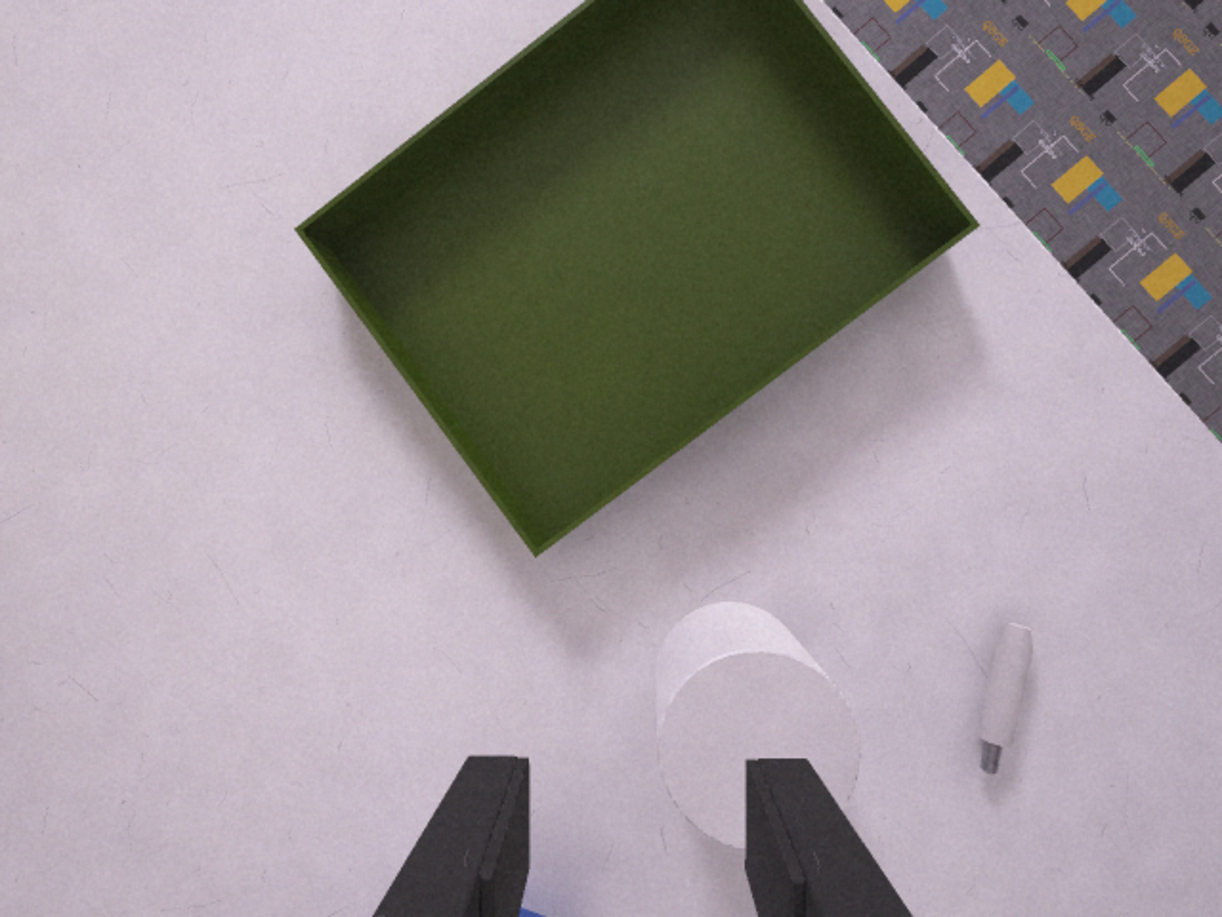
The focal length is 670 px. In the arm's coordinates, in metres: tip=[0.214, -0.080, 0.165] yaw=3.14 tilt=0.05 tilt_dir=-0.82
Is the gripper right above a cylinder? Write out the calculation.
Cylinder: pixel (743, 713)
Where the gripper would land: (643, 620)
Offset right in the image ≈ 0.027 m
Offset up in the image ≈ -0.010 m
Image right, in the arm's axes = (cos(yaw), sin(yaw)) = (cos(3.14), sin(3.14)) = (-1.000, 0.002)
Image up, in the arm's axes = (-sin(yaw), cos(yaw)) = (-0.002, -1.000)
Move = offset right × image right + offset up × image up = 0.027 × (-1.000, 0.002) + (-0.010) × (-0.002, -1.000) = (-0.027, 0.010) m
Target = tip + move = (0.214, -0.080) + (-0.027, 0.010) = (0.187, -0.070) m
Length of the move = √((-0.027)² + 0.010²) = 0.029 m
Lined up (within 0.02 m)? 0.029 ≥ 0.02, so no
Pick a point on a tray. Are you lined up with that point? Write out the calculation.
Tray: pixel (631, 239)
Where the gripper would land: (643, 620)
Offset right in the image ≈ -0.004 m
Offset up in the image ≈ 0.138 m
Image right, in the arm's axes = (cos(yaw), sin(yaw)) = (cos(3.14), sin(3.14)) = (-1.000, 0.002)
Image up, in the arm's axes = (-sin(yaw), cos(yaw)) = (-0.002, -1.000)
Move = offset right × image right + offset up × image up = -0.004 × (-1.000, 0.002) + 0.138 × (-0.002, -1.000) = (0.004, -0.138) m
Target = tip + move = (0.214, -0.080) + (0.004, -0.138) = (0.218, -0.218) m
Length of the move = √(0.004² + (-0.138)²) = 0.138 m
Lined up (within 0.02 m)? 0.138 ≥ 0.02, so no
